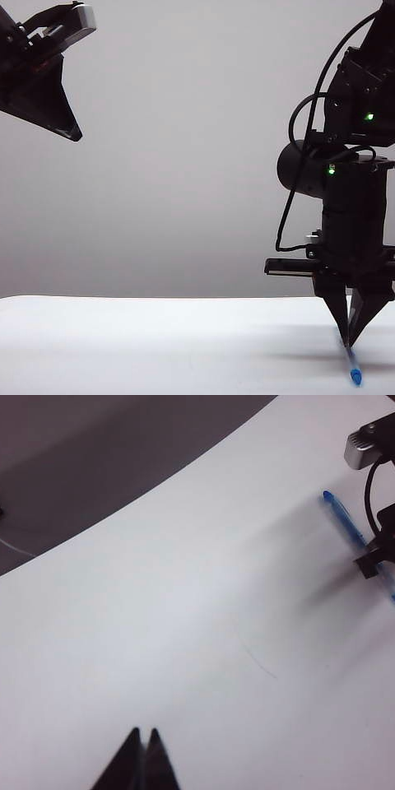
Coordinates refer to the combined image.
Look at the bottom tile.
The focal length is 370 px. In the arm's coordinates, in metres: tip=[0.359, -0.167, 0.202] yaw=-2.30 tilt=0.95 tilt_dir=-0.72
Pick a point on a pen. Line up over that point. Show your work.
Pen: pixel (344, 525)
Going straight down, the gripper lands at: (167, 764)
Gap right in the picture ≈ 0.190 m
Gap up in the picture ≈ 0.251 m
Picture right, in the arm's axes = (cos(yaw), sin(yaw)) = (cos(-2.30), sin(-2.30)) = (-0.666, -0.746)
Picture up, in the arm's axes = (-sin(yaw), cos(yaw)) = (0.746, -0.666)
Move = gap right * picture right + gap up * picture up = 0.190 * (-0.666, -0.746) + 0.251 * (0.746, -0.666) = (0.061, -0.309) m
Target = tip + move = (0.359, -0.167) + (0.061, -0.309) = (0.420, -0.476) m
Distance to move = sqrt(0.061^2 + (-0.309)^2) = 0.315 m
Lined up before the move (within 0.02 m)? 0.315 >= 0.02, so no
